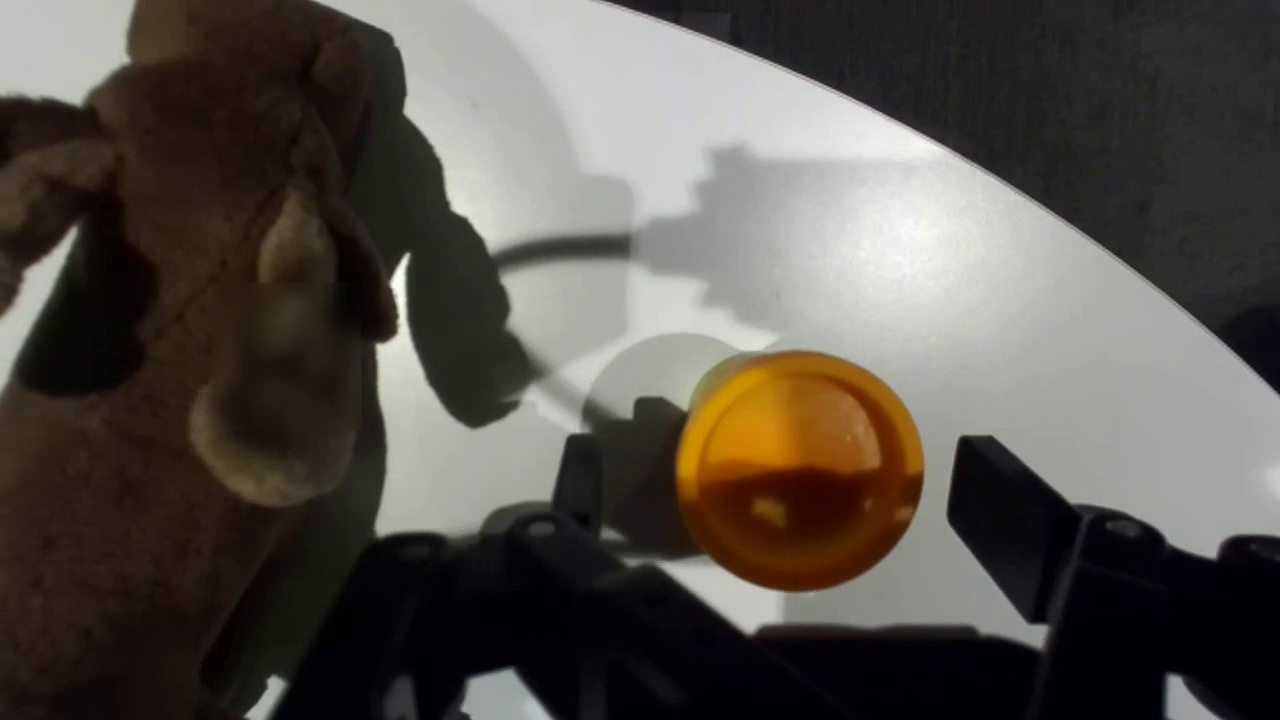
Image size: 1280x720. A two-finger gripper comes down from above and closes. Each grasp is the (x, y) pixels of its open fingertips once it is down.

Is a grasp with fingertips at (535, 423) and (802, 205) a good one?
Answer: No

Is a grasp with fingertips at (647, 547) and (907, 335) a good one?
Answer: Yes

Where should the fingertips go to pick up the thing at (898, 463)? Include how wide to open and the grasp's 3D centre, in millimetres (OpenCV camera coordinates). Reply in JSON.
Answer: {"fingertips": [[653, 530], [895, 348]], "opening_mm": 75, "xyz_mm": [32, 19, 182]}

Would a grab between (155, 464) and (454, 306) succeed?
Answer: Yes

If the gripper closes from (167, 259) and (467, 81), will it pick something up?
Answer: No

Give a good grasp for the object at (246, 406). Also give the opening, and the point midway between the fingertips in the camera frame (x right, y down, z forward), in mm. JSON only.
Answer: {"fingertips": [[185, 367], [397, 348]], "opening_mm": 39, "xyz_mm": [-66, -1, 138]}

